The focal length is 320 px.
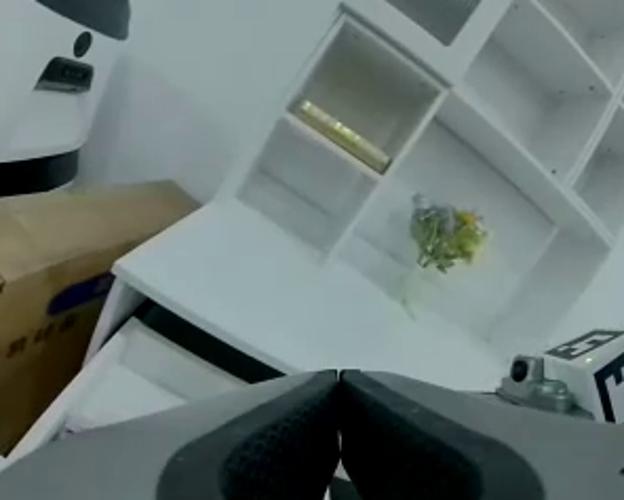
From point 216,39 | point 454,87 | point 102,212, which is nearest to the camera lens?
point 102,212

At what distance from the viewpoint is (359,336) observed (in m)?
0.59

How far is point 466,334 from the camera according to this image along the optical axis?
1.09 m

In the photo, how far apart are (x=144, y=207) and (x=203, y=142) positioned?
0.33 metres

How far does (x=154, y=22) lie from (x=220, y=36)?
0.23 m

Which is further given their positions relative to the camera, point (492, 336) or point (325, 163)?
point (492, 336)

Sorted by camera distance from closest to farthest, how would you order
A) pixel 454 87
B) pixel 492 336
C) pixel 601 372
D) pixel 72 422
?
pixel 601 372, pixel 72 422, pixel 454 87, pixel 492 336

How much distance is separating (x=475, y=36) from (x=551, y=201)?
0.57 m

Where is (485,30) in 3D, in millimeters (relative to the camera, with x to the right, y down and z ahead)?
(397, -503, 568)

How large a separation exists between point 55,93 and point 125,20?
25.3 centimetres

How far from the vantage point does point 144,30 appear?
80.7 centimetres

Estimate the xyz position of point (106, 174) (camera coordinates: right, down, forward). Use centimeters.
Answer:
(-68.5, -23.9, 94.5)

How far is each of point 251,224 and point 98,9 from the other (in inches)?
23.00

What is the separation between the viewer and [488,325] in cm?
109.0

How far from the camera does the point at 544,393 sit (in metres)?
0.19

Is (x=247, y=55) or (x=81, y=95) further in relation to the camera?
(x=247, y=55)

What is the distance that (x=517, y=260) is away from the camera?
3.360 ft

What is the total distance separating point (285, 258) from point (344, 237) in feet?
0.49

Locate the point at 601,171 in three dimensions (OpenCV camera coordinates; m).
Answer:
(1.040, -0.262, 0.859)

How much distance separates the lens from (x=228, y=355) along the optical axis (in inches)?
20.47

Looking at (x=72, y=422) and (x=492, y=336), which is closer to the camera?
(x=72, y=422)

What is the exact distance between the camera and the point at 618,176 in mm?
792

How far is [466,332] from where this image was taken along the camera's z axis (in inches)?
42.83
